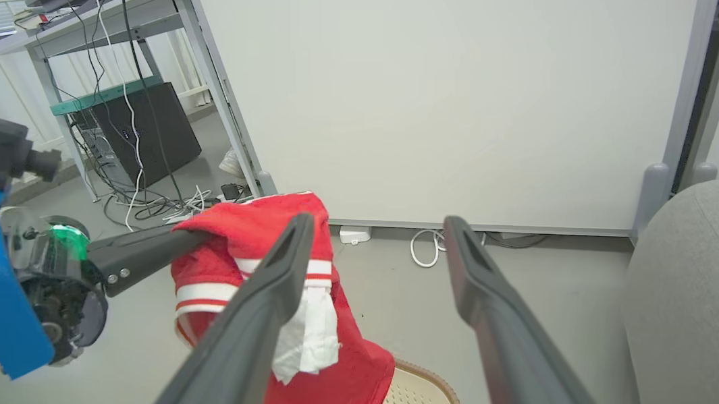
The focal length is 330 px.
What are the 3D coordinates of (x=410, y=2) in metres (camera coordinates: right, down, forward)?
(0.096, -0.383, 0.631)

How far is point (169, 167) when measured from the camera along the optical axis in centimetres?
203.8

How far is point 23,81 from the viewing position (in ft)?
6.981

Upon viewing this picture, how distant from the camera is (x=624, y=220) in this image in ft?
2.269

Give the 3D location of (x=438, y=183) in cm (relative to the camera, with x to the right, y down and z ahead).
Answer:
(19.5, -4.5, 81.6)

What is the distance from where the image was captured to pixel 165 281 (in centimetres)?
102.8

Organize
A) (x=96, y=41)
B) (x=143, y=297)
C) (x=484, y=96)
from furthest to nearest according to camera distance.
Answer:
(x=96, y=41)
(x=143, y=297)
(x=484, y=96)

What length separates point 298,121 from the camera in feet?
2.854

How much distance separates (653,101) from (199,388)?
0.785 m

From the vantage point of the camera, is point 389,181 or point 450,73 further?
point 389,181

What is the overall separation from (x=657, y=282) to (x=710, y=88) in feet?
1.360

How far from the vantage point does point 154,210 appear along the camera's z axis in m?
1.580

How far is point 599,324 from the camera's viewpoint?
60.6 centimetres

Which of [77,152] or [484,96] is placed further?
[77,152]

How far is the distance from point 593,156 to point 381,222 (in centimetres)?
54.0

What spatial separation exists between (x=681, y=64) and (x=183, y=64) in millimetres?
3634

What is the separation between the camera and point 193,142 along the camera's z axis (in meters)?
2.256

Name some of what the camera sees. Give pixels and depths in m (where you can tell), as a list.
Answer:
- hanging garment (332, 385)
- dark computer case (147, 129): 1.857 m
